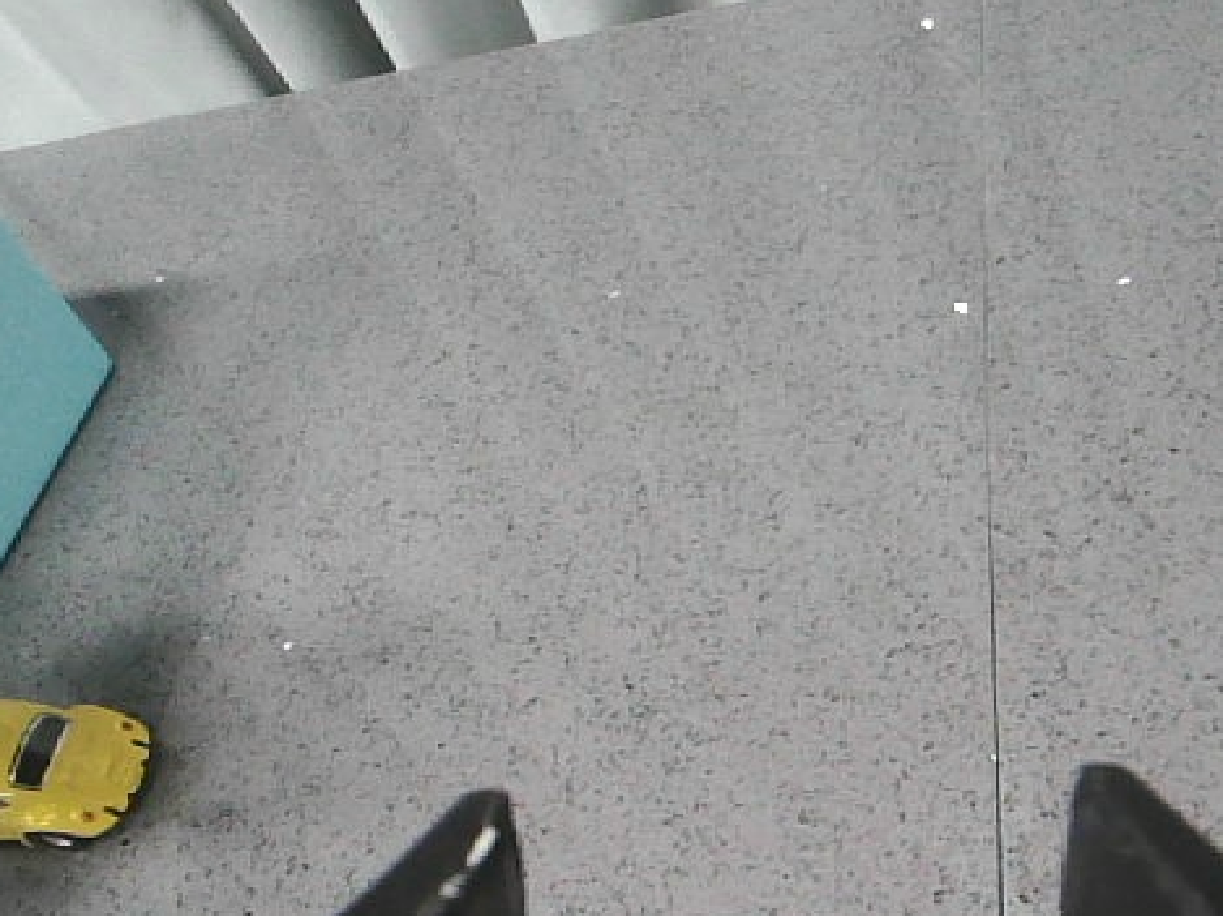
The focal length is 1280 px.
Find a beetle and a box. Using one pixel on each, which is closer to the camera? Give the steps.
Beetle: pixel (50, 773), depth ≈ 42.4 cm
Box: pixel (14, 397), depth ≈ 53.7 cm
Depths: 42.4 < 53.7
Closer to the camera: beetle
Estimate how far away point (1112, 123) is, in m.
0.51
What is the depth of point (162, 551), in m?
0.52
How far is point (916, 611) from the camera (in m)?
0.41
